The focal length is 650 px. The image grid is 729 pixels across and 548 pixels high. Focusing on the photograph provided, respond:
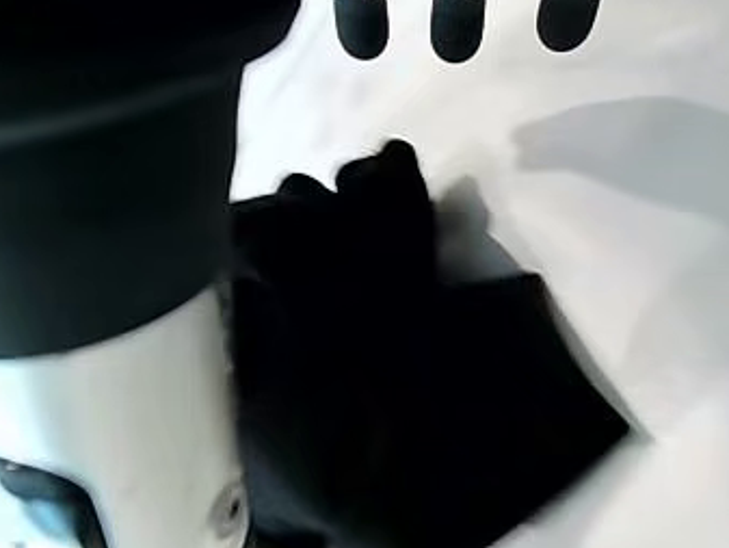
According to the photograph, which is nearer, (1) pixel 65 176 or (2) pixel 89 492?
(1) pixel 65 176

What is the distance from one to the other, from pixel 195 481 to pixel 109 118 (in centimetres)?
5.7

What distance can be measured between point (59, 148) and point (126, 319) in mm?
25

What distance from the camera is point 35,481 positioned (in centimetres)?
8.8

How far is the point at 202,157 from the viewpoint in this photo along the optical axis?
0.073 metres

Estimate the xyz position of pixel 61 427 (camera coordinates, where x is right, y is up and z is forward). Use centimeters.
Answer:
(-3.6, -1.8, 8.5)

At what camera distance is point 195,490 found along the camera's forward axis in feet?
0.327

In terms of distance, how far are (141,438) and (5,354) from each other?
0.020m

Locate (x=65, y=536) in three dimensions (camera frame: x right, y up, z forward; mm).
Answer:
(-39, -34, 93)

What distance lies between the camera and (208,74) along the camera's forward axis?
0.214 ft

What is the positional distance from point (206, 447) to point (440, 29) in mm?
117

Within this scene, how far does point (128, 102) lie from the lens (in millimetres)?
62

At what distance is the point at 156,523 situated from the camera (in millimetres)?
97

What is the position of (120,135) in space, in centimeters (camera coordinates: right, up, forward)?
(-2.4, 1.4, 6.4)

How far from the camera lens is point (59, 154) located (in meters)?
0.063

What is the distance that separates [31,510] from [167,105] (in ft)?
0.189

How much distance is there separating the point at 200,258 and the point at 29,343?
0.020m

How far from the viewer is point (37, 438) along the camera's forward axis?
0.279 ft

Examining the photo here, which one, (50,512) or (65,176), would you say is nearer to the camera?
(65,176)

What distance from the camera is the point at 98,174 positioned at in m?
0.066
